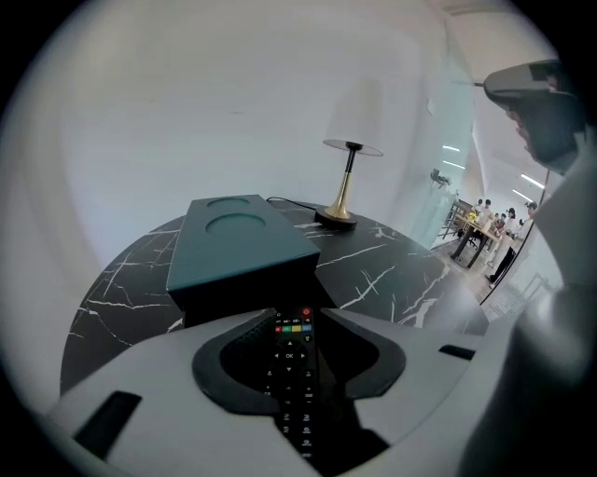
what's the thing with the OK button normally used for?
It's a remote control, used to operate a TV or similar device from a distance.
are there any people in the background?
Yes, a few on the right.
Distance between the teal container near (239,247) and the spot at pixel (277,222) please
roughly 76 mm
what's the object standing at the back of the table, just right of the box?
A table lamp with a gold stem
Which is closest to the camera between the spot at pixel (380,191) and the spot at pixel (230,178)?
the spot at pixel (230,178)
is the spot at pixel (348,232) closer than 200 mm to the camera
no
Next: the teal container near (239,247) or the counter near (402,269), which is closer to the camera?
the teal container
